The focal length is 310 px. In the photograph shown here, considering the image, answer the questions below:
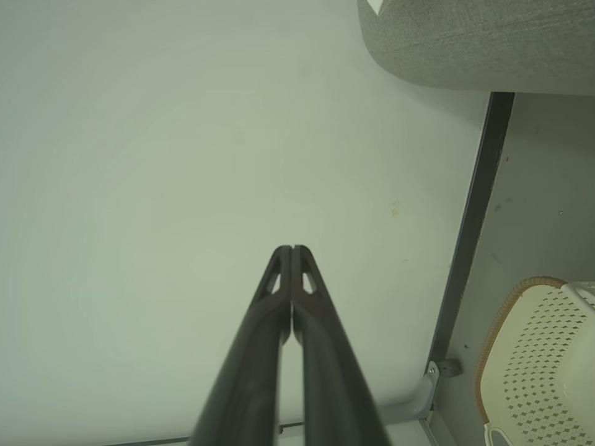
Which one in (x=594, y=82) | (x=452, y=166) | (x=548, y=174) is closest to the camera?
(x=594, y=82)

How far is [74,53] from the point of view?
0.443 meters

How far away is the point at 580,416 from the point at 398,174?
0.518m

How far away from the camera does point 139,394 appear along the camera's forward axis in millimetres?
736

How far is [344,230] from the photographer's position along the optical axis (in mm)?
629

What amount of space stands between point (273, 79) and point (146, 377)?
72.6cm

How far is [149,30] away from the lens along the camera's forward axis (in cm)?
44.6

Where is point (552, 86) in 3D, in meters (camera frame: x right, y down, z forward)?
(0.189, -0.102, 0.219)

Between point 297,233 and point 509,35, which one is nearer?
point 509,35

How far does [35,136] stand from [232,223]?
1.101ft

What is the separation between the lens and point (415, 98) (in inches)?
21.12

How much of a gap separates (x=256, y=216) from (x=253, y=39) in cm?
28.7

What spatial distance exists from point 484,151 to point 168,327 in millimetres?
761

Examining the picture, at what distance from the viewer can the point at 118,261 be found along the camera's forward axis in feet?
1.917

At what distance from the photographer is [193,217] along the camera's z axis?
0.573 metres

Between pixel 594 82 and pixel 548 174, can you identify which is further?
pixel 548 174

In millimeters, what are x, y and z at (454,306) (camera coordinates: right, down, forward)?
(408, 215, 756)

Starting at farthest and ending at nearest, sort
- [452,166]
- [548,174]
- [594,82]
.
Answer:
1. [452,166]
2. [548,174]
3. [594,82]

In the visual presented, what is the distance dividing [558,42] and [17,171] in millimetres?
682

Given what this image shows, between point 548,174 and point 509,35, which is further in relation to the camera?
point 548,174

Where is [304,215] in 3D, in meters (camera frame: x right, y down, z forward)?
(0.014, -0.015, 0.603)

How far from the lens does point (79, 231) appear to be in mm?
548

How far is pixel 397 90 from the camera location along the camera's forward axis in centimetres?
52.6
